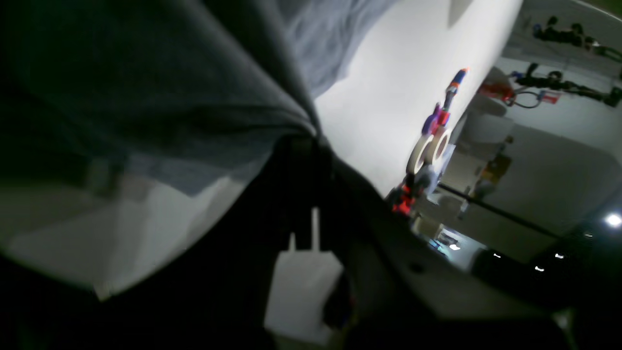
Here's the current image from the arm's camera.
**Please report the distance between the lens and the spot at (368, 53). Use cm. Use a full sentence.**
The z-distance from the camera to the spot at (368, 53) is 28.7 cm.

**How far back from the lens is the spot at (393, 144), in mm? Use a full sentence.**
From where the picture was taken, the spot at (393, 144) is about 558 mm away.

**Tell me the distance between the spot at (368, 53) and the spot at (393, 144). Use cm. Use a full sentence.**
distance from the spot at (368, 53) to the spot at (393, 144) is roughly 30.0 cm

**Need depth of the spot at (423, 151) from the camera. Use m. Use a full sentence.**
The estimated depth of the spot at (423, 151) from the camera is 0.768 m.

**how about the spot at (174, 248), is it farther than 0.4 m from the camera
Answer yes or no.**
No.

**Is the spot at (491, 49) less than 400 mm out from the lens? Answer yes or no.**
No.

